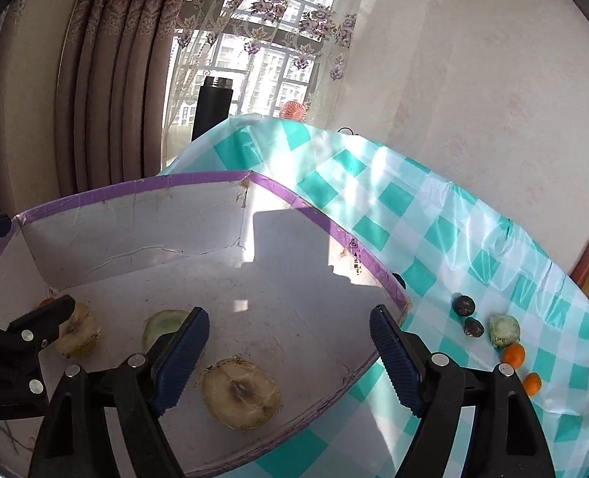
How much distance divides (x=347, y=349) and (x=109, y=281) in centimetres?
28.6

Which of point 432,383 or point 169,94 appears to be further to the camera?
point 169,94

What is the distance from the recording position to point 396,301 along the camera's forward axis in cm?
17.1

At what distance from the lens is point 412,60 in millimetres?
622

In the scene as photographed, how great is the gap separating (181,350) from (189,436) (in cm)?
13.9

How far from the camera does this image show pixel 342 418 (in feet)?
0.600

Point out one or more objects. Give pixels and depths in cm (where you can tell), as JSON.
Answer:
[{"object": "teal-and-white checked table", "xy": [432, 237], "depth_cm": 41.0}, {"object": "pale green fruit", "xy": [505, 330]}]

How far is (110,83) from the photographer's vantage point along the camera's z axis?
432 mm

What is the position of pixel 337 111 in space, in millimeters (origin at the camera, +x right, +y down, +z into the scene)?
(192, -574, 996)

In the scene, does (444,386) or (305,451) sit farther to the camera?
(305,451)

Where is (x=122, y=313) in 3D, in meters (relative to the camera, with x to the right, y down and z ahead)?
(-0.188, 0.080, 0.214)

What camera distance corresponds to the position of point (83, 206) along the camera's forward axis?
0.611 ft

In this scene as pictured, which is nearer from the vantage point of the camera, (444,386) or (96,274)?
(444,386)

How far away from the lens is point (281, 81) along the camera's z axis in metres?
1.003

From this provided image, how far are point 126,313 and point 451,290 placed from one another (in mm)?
490

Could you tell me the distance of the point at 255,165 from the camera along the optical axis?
322 millimetres

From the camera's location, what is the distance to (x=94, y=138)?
49.3 centimetres

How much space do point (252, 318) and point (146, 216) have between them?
16.8 centimetres
